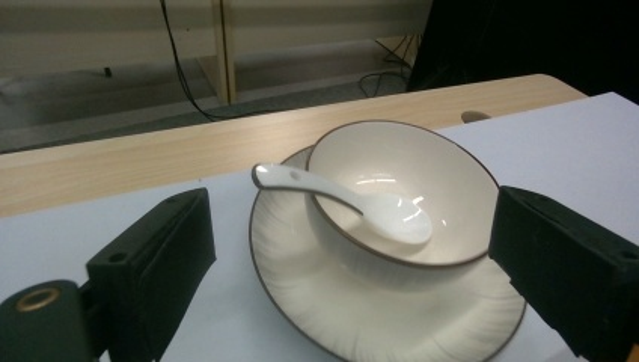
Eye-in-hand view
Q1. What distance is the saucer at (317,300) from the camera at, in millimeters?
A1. 205

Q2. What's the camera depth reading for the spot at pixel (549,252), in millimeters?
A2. 76

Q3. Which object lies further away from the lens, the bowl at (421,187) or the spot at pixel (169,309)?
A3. bowl at (421,187)

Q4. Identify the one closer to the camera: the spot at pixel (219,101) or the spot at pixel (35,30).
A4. spot at pixel (35,30)

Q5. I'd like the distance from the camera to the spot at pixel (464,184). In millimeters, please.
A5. 212

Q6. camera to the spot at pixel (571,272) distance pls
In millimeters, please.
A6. 69

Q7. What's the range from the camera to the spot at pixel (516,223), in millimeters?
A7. 87

